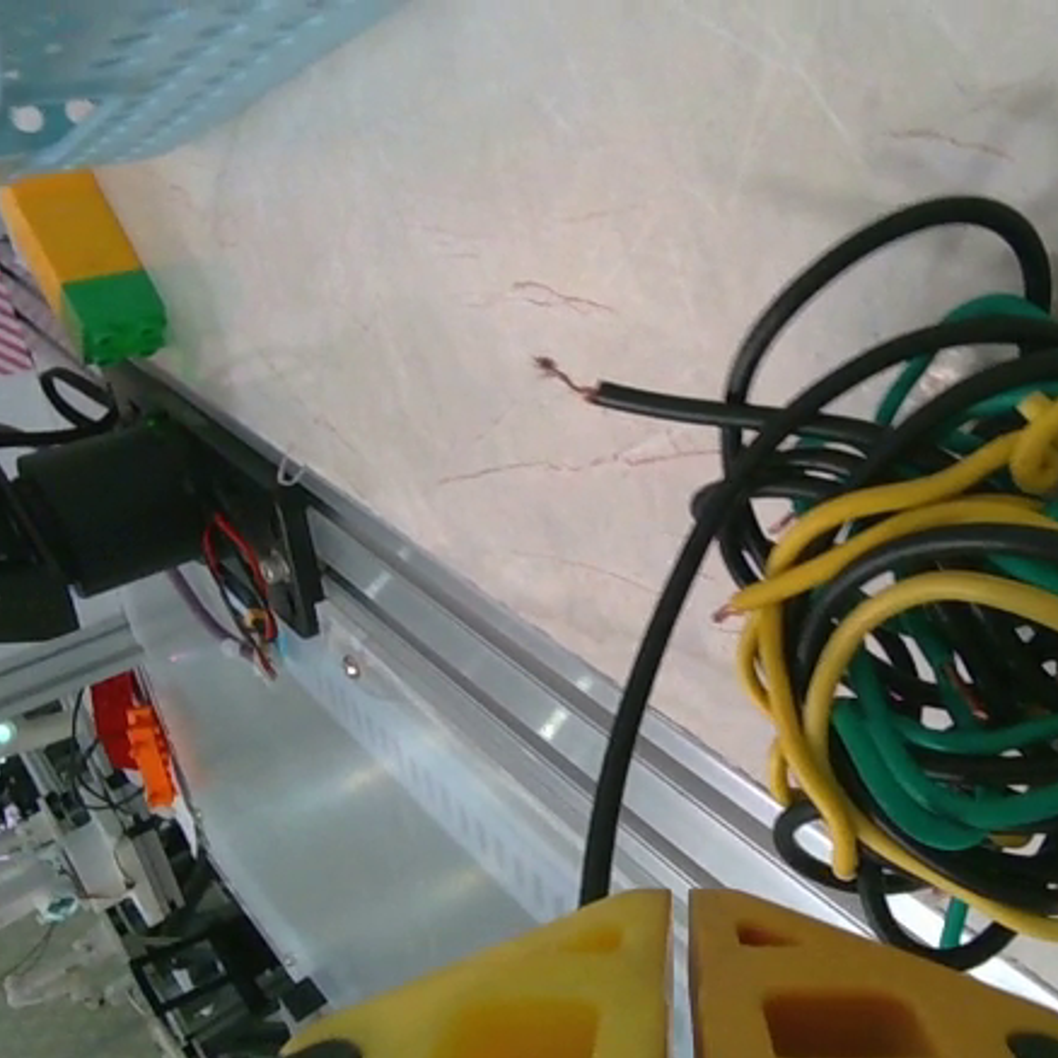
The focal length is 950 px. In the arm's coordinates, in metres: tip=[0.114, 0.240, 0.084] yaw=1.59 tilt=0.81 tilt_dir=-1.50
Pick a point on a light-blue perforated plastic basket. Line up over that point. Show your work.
Light-blue perforated plastic basket: pixel (15, 85)
Going straight down, the gripper lands at: (858, 799)
Gap right in the picture ≈ -0.139 m
Gap up in the picture ≈ 0.076 m
Picture right, in the arm's axes = (cos(yaw), sin(yaw)) = (cos(1.59), sin(1.59)) = (-0.019, 1.000)
Picture up, in the arm's axes = (-sin(yaw), cos(yaw)) = (-1.000, -0.019)
Move = gap right · picture right + gap up · picture up = -0.139 · (-0.019, 1.000) + 0.076 · (-1.000, -0.019) = (-0.073, -0.140) m
New position = tip + move = (0.114, 0.240) + (-0.073, -0.140) = (0.041, 0.100) m
Length of the move = √((-0.073)² + (-0.140)²) = 0.158 m
Lined up before the move (within 0.02 m)? 0.158 ≥ 0.02, so no
